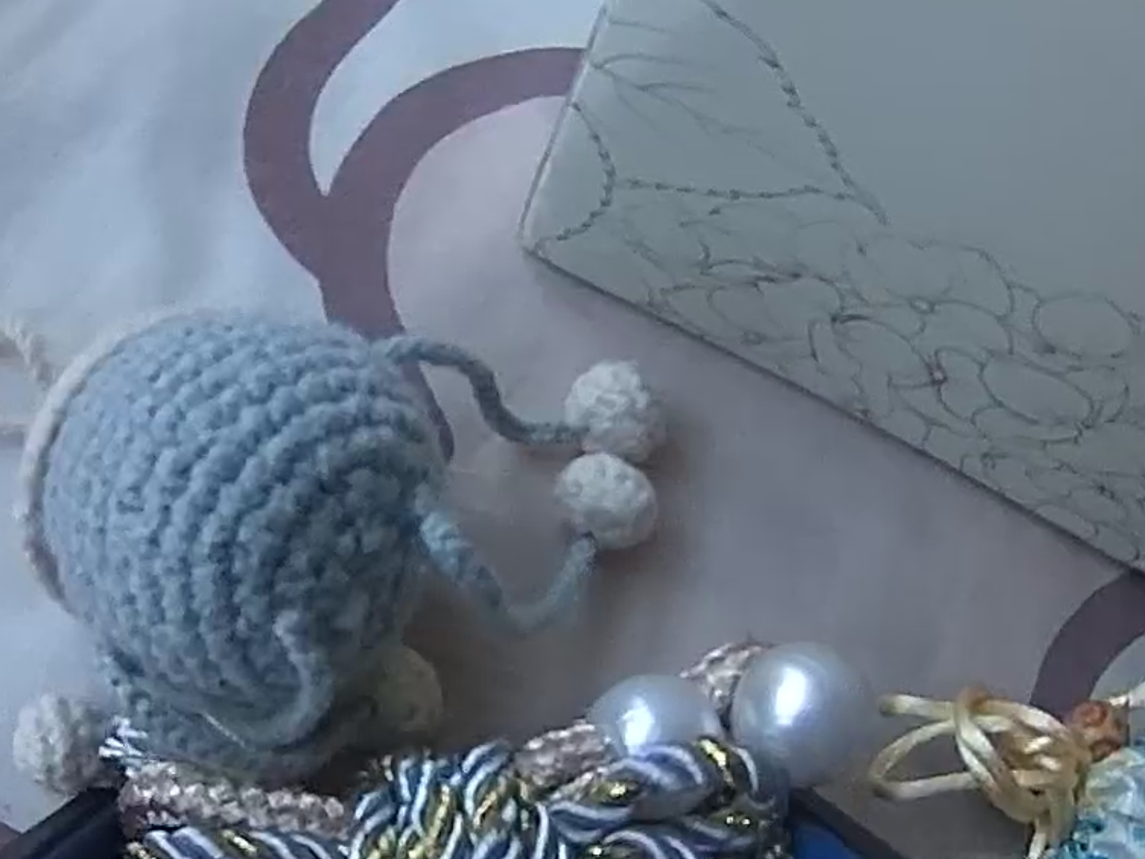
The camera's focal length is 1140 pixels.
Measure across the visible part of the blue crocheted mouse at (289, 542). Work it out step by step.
Physical size ≈ 5.4 cm
Edges: (258, 779), (319, 326)
Size in pixels = √((319 − 258)² + (779 − 326)²) = 457 px
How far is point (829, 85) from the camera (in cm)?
11.8
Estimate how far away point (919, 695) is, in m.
0.172
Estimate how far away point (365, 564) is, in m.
0.124
